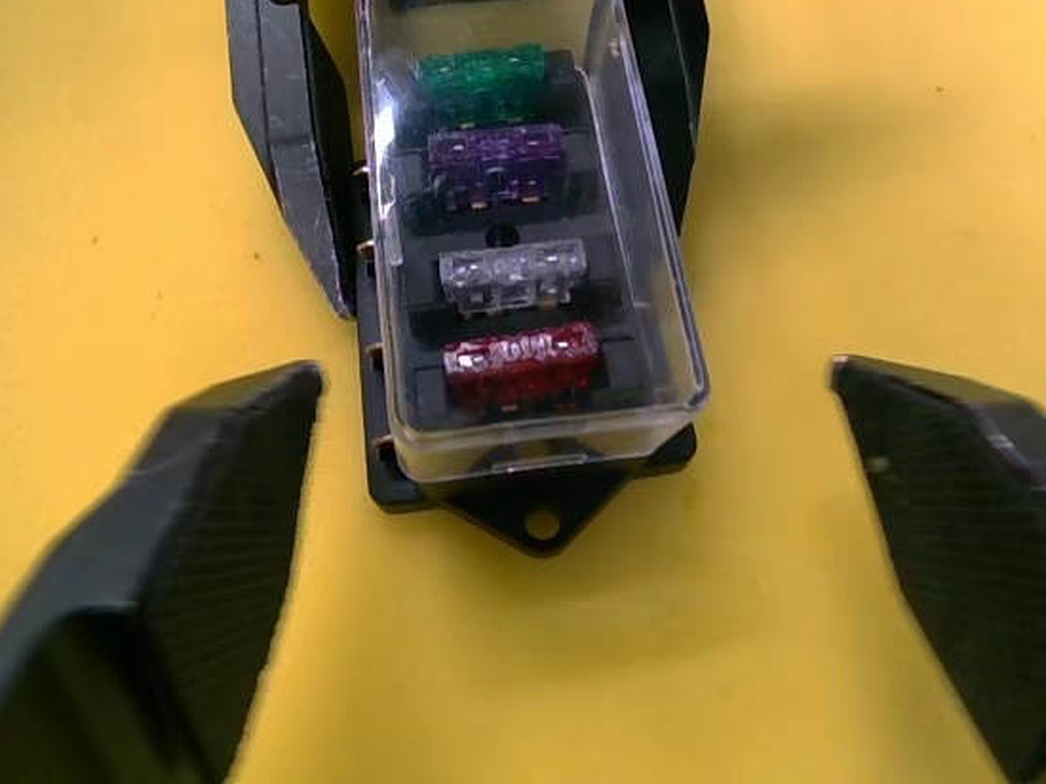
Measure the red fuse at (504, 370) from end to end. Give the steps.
Actual span ≈ 2.1 cm
Endpoints: (448, 381), (600, 354)
Span in the image = sqrt((600 - 448)^2 + (381 - 354)^2) = 154 px
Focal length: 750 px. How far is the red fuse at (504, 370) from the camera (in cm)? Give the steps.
Depth = focal length * actual span / span in the image = 750 * 2.1 / 154 = 10.2 cm
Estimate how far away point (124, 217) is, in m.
0.132
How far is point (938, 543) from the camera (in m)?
0.080
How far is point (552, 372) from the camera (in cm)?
10.4
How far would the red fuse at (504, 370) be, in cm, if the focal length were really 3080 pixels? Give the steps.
Depth = focal length * actual span / span in the image = 3080 * 2.1 / 154 = 42.0 cm
